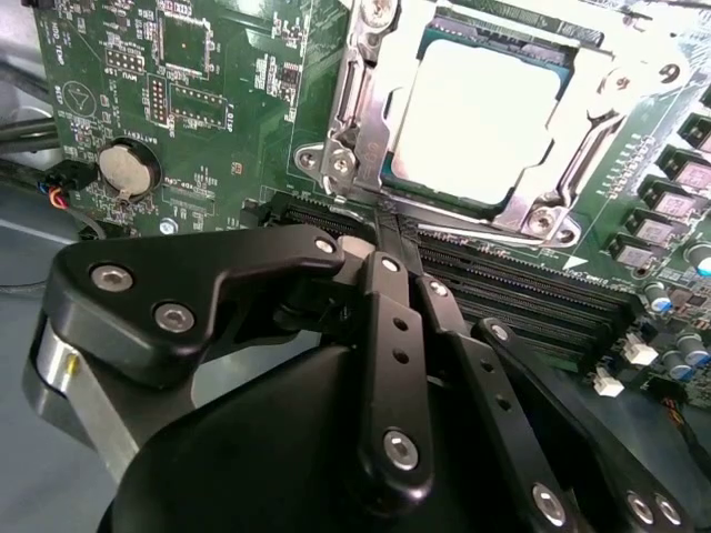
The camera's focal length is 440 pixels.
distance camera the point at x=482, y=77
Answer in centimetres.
It's roughly 12.2 centimeters from the lens.
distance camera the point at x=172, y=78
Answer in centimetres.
It's roughly 14.5 centimeters from the lens.
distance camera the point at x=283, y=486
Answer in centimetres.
It's roughly 5.9 centimeters from the lens.
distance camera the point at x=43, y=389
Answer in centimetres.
It's roughly 7.5 centimeters from the lens.
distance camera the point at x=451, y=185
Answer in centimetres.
It's roughly 14.2 centimeters from the lens.
